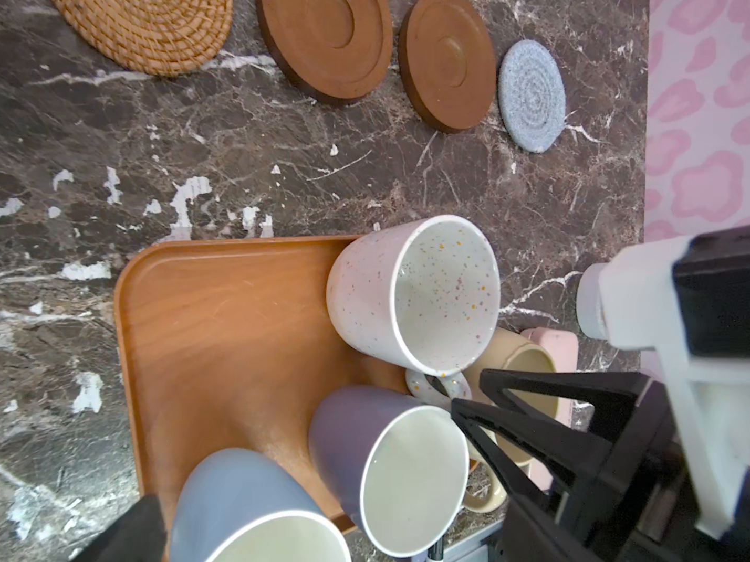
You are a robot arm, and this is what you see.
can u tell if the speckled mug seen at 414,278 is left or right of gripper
Right

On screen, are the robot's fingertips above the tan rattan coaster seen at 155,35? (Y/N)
N

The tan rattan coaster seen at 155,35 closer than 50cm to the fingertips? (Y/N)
Y

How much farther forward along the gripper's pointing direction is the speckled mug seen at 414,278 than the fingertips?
18.6cm

